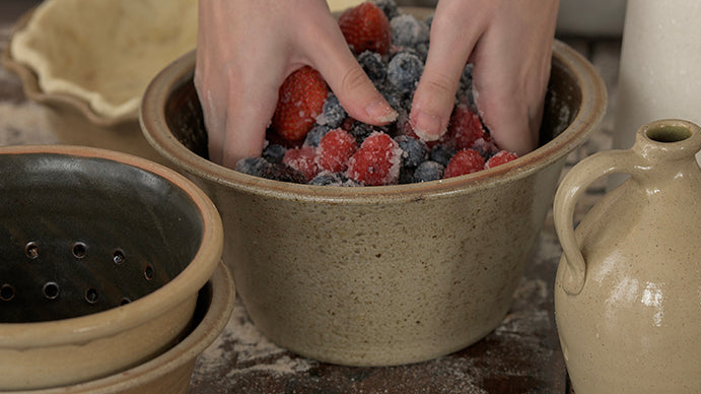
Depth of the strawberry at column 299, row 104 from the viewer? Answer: Approximately 99.3 centimetres.
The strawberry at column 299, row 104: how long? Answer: Approximately 4.6 centimetres.
